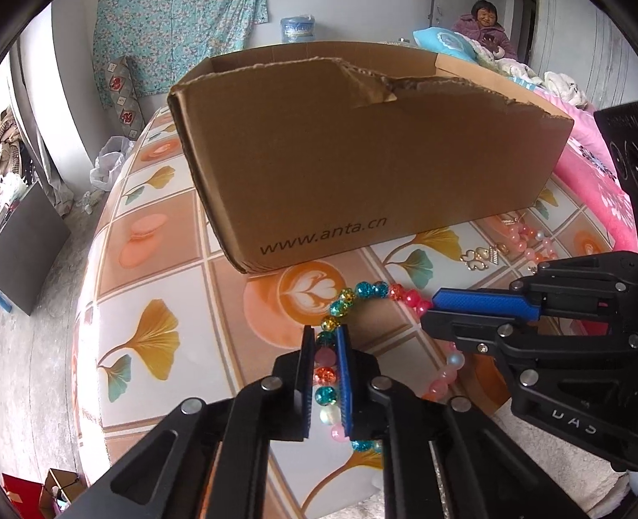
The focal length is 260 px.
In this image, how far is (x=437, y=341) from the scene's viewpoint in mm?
126

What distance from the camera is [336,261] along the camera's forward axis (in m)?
0.16

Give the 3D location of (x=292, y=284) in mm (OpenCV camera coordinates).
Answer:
(-16, 15, 151)

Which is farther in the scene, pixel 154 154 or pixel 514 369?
pixel 154 154

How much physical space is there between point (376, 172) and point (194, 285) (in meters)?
0.13

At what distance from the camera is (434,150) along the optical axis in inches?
4.55

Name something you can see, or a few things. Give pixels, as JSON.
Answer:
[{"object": "multicoloured bead bracelet", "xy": [365, 291]}]

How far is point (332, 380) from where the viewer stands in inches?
4.11

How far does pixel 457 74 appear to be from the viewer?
236 millimetres

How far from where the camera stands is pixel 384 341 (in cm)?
12.7

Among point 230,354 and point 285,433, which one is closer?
point 285,433

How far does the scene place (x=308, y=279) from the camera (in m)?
0.15

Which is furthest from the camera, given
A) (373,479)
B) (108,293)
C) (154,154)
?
(154,154)

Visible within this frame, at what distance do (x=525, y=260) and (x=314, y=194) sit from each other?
0.18m

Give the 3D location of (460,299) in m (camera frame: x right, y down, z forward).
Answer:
(0.066, 0.018, 0.106)

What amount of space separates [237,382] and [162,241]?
128 millimetres

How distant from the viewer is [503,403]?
0.327ft

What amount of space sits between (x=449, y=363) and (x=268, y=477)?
0.11 m
